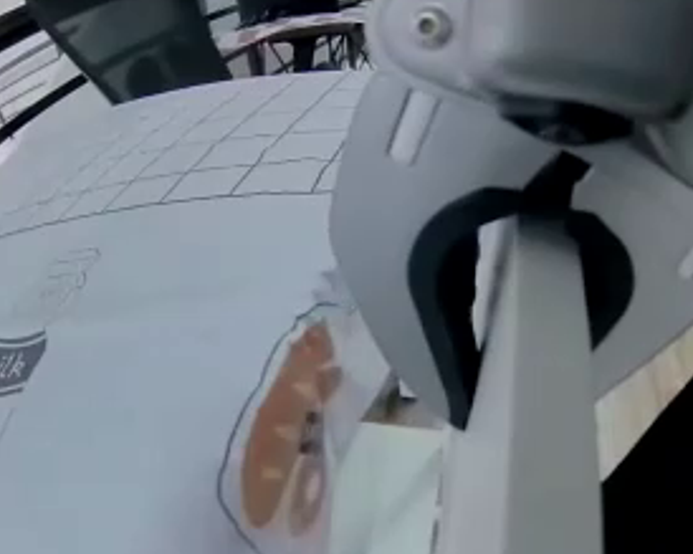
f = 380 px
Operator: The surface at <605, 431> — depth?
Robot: The surface at <605, 431> sits about 75.7 cm away.
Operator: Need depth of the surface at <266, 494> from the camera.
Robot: Around 15.4 cm.
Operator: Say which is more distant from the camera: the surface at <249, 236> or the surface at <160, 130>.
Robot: Farther: the surface at <160, 130>
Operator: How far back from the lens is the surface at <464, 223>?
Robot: Estimated at 8.1 cm.
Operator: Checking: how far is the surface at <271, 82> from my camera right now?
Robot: Maybe 56.1 cm.
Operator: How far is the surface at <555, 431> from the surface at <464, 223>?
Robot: The distance is about 5.0 cm.
